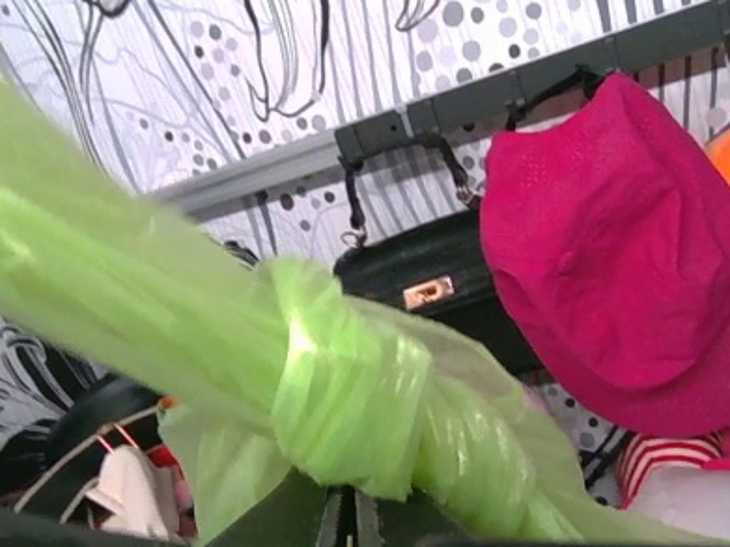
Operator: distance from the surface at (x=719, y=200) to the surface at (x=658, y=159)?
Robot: 5.2 cm
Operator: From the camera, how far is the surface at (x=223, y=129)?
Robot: 70.3 cm
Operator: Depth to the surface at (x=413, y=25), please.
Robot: 60.6 cm
